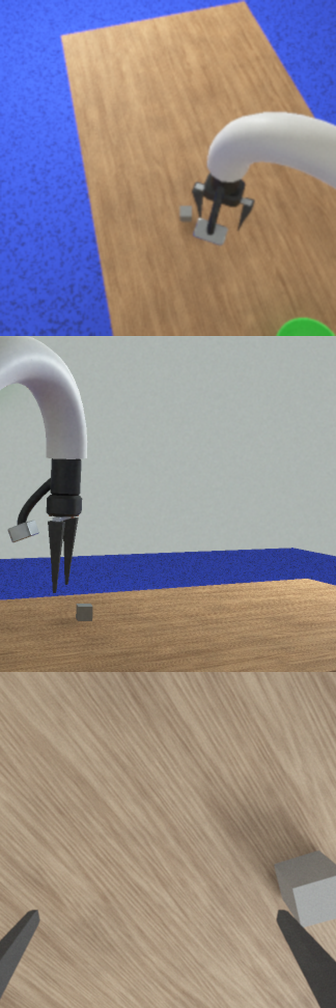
What's the camera depth reading for the block at 313,888 in centimeters? Answer: 13 centimeters
Tell me the distance between the block at 313,888 and pixel 71,998. I need it in centimeters. Answer: 17 centimeters
What's the depth to pixel 49,746 in centimeters? Answer: 13 centimeters
